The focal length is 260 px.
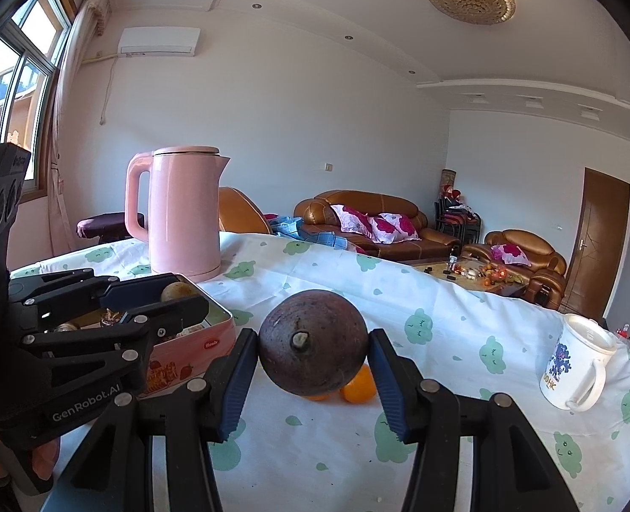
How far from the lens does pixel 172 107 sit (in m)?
1.89

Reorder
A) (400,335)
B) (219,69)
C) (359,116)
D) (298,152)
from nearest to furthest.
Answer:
(400,335), (219,69), (298,152), (359,116)

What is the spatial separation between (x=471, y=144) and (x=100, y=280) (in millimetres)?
4939

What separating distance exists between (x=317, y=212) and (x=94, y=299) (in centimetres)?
257.6

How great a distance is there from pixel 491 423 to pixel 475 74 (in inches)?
163.99

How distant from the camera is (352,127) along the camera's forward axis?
2.97 metres

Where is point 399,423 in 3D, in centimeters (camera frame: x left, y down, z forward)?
(-2.7, 5.1, 6.5)

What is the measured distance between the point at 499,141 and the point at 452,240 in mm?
2072

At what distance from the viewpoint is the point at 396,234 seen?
2.76 metres

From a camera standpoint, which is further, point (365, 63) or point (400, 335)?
point (365, 63)

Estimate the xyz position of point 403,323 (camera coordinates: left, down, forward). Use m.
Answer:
(-0.129, 0.097, 0.355)

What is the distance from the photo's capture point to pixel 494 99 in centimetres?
276.6

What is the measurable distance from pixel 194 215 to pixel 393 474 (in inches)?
16.80

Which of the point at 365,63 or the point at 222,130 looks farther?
the point at 365,63

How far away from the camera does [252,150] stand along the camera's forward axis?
245.0cm

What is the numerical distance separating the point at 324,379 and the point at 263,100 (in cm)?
284.6

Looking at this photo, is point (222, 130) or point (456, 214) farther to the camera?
point (456, 214)

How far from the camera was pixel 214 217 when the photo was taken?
426 mm

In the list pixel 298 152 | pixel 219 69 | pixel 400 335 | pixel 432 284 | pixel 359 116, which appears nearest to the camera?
pixel 400 335

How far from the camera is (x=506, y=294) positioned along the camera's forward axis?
151.9cm

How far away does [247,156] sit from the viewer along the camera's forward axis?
2.45 m

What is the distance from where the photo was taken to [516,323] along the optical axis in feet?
0.97

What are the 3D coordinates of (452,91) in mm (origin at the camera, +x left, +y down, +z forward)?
(-2163, -2621, 3096)
